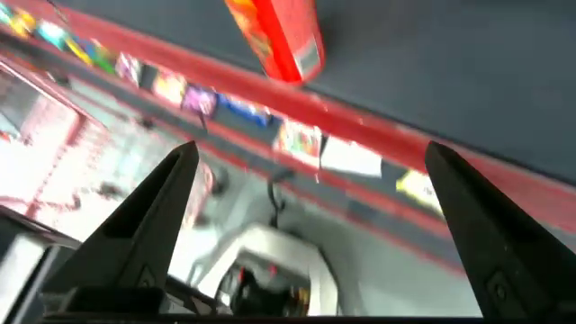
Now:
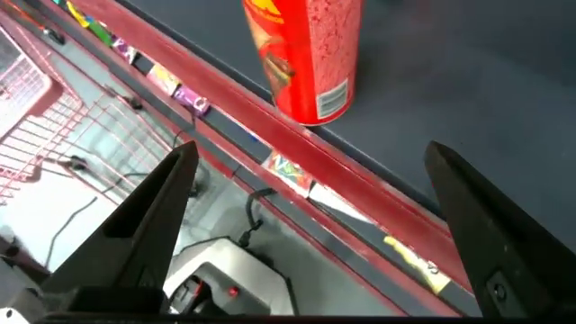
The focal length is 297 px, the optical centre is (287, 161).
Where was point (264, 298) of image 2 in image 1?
[301, 269]
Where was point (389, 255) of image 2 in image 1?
[406, 201]
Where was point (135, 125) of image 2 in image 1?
[150, 142]
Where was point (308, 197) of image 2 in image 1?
[320, 166]
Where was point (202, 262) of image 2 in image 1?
[239, 248]
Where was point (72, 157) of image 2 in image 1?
[102, 183]
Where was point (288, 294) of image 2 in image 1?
[323, 260]
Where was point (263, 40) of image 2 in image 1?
[243, 22]
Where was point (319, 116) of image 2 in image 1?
[301, 73]
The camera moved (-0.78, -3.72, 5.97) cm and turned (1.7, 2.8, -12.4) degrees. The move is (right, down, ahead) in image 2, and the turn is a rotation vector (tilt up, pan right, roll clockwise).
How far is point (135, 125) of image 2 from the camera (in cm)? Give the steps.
Same point in image 1: (150, 142)
Lens distortion: small
Without the rotation = (150, 142) rotated by (-1.7, -2.8, 12.4) degrees = (139, 119)
Disparity in y = 119 - 125 = -6 px, too small to triangulate
Depth by eye ≈ 139.9 cm
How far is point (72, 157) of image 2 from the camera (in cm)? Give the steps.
Same point in image 1: (102, 183)
Lens distortion: small
Without the rotation = (102, 183) rotated by (-1.7, -2.8, 12.4) degrees = (80, 149)
Disparity in x = 80 - 72 = 8 px, too small to triangulate
Depth by eye ≈ 138.7 cm
